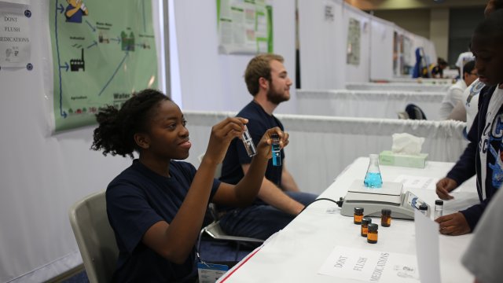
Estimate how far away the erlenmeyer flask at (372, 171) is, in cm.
171.8
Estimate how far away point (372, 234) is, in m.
1.301
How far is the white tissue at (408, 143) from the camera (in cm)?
235.4
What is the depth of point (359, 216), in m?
1.472
